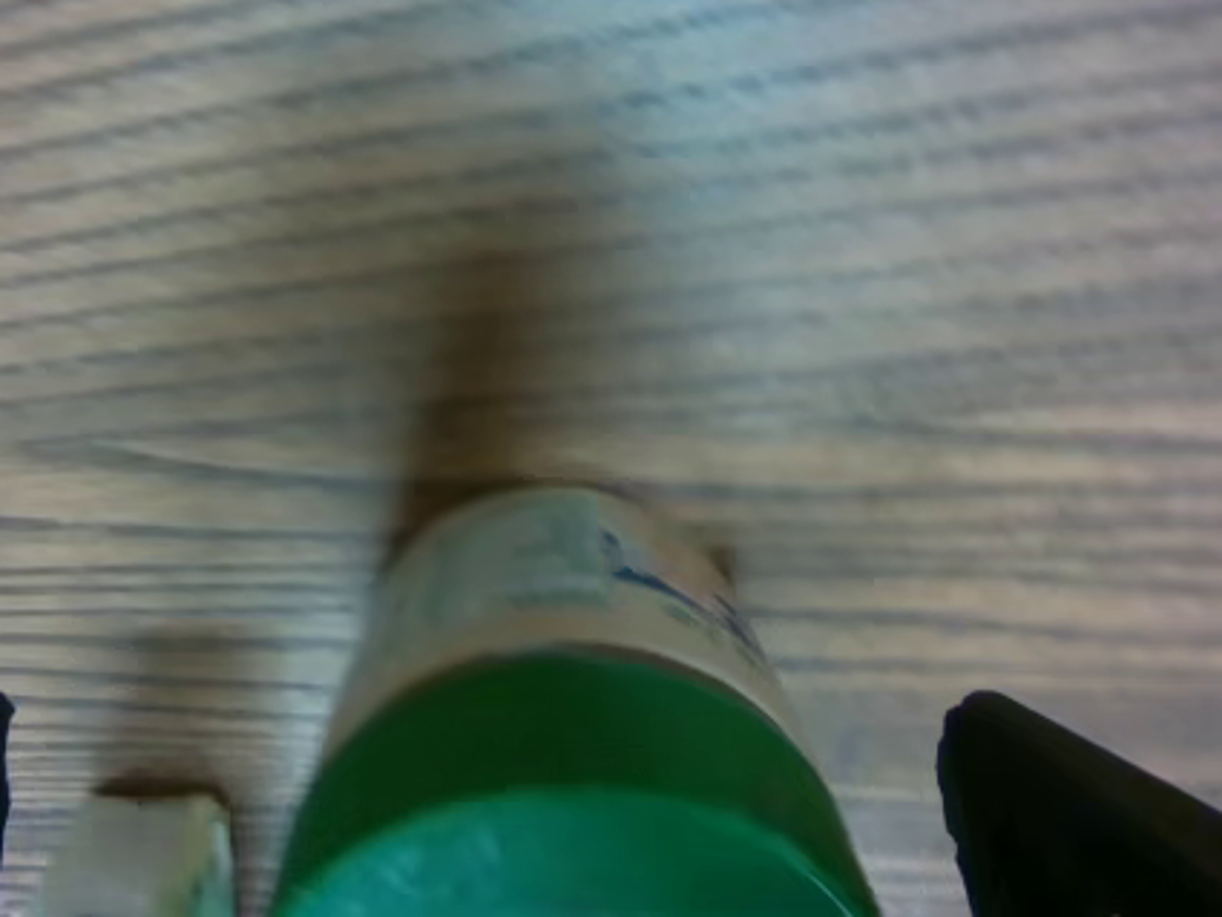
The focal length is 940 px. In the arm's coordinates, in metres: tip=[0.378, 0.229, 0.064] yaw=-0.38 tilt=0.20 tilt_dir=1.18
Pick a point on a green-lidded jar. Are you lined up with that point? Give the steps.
Green-lidded jar: at (567, 774)
Spot straight below the gripper: (495, 737)
Gap right in the picture ≈ 0.006 m
Gap up in the picture ≈ 0.004 m
Picture right, in the arm's axes = (cos(yaw), sin(yaw)) = (cos(-0.38), sin(-0.38)) = (0.929, -0.371)
Picture up, in the arm's axes = (-sin(yaw), cos(yaw)) = (0.371, 0.929)
Move = gap right × picture right + gap up × picture up = 0.006 × (0.929, -0.371) + 0.004 × (0.371, 0.929) = (0.007, 0.001) m
Target = tip + move = (0.378, 0.229) + (0.007, 0.001) = (0.385, 0.230) m
Length of the move = √(0.007² + 0.001²) = 0.007 m
Lined up (within 0.02 m)? 0.007 < 0.02, so yes
